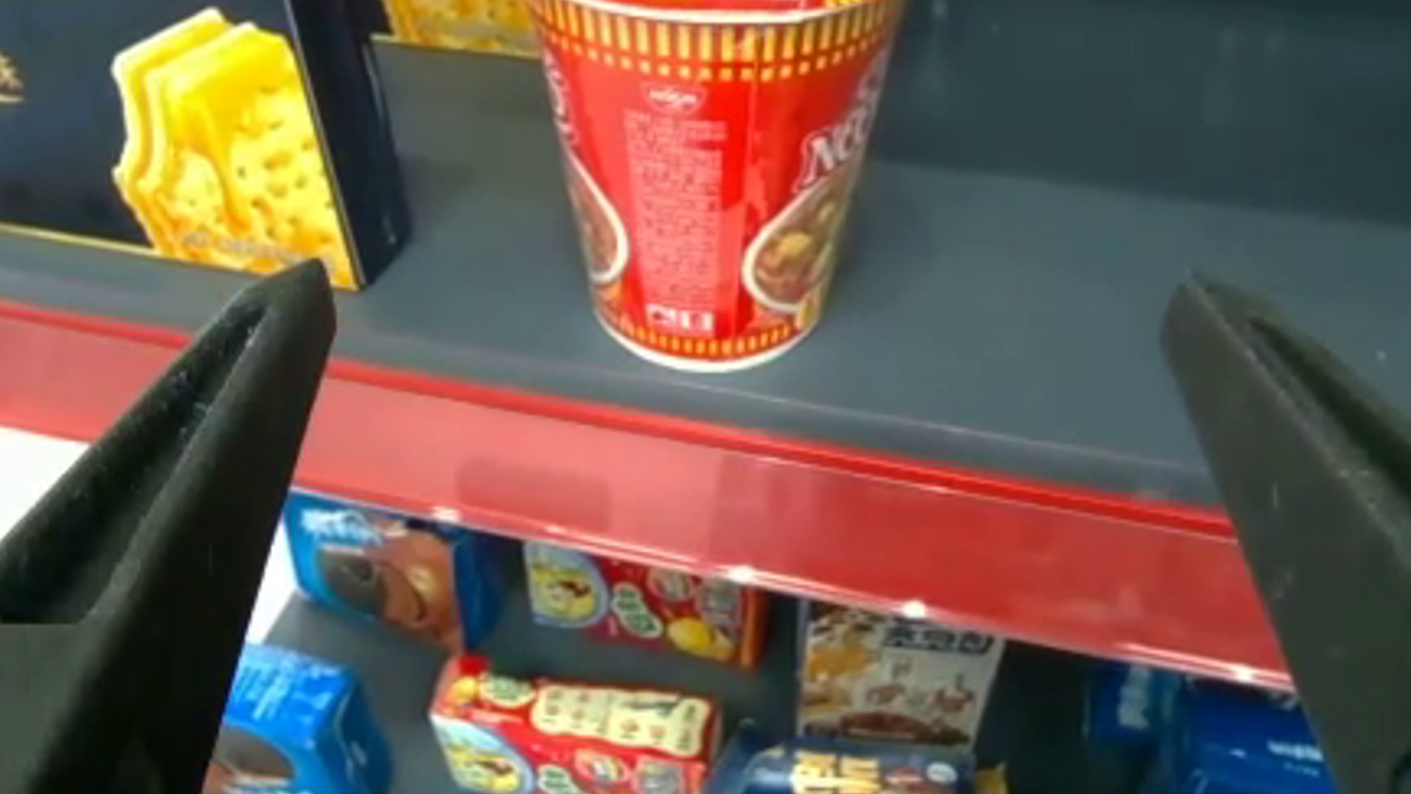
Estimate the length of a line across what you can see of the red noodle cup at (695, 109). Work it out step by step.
Real span ≈ 7.5 cm
Edges: (563, 146), (888, 57)
Apparent span = sqrt((888 - 563)^2 + (146 - 57)^2) = 337 px
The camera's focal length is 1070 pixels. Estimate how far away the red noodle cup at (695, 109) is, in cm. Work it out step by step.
Depth = focal length * real span / apparent span = 1070 * 7.5 / 337 = 23.8 cm
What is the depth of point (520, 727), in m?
0.55
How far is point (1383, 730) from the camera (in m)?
0.09
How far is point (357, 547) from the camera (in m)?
0.65
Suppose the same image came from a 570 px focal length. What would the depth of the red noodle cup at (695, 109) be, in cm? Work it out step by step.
Depth = focal length * real span / apparent span = 570 * 7.5 / 337 = 12.7 cm
